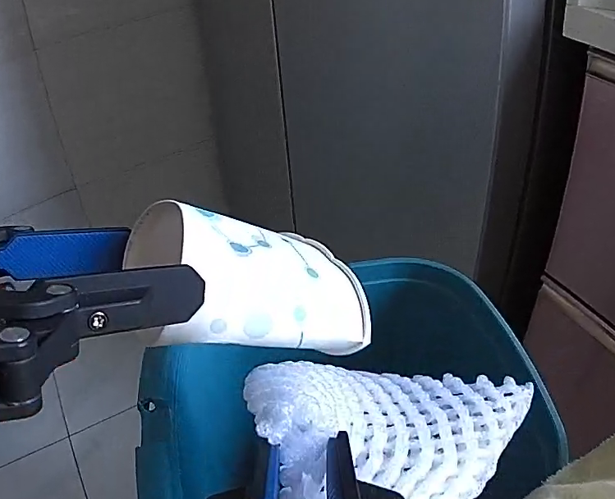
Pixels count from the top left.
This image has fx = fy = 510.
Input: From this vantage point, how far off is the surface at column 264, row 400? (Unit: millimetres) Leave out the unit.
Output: 155
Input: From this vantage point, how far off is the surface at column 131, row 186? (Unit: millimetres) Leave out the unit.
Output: 1345
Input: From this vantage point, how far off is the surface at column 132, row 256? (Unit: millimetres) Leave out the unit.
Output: 189
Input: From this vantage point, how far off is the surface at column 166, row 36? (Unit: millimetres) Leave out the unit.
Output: 1190
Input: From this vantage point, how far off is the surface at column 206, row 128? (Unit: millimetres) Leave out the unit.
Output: 1374
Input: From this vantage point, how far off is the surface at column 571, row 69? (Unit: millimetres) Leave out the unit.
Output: 525
